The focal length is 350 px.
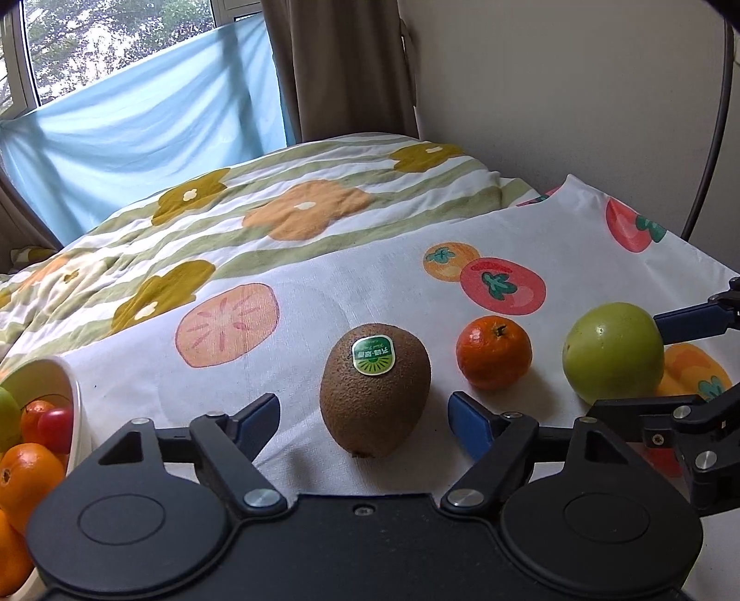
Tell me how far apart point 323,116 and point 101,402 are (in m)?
1.298

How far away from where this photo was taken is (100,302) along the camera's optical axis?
0.623m

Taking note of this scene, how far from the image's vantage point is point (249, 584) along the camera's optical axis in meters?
0.039

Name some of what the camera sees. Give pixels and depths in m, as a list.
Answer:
- cloth (301,296): 0.236 m
- bowl (74,400): 0.143 m
- mandarin (494,352): 0.151 m
- apple (613,354): 0.120 m

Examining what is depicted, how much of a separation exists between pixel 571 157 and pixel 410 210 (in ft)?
1.512

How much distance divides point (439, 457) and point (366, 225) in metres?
0.561

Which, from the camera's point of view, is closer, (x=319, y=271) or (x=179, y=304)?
(x=319, y=271)

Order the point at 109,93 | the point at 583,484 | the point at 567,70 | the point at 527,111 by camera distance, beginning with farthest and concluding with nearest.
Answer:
the point at 109,93 → the point at 527,111 → the point at 567,70 → the point at 583,484

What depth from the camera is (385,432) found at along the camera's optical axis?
133 mm

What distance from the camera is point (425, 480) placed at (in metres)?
0.137

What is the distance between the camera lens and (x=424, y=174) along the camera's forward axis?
769 millimetres

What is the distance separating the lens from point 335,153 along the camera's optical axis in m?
0.944

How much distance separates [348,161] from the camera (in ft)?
2.948

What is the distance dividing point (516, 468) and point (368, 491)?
0.266ft

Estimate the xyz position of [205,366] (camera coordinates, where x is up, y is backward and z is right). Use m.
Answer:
(-0.028, -0.199, -0.099)

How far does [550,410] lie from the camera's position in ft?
0.492

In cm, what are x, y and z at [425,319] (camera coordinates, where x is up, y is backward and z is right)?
(0.1, -20.6, 3.7)

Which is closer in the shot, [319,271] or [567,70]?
[319,271]
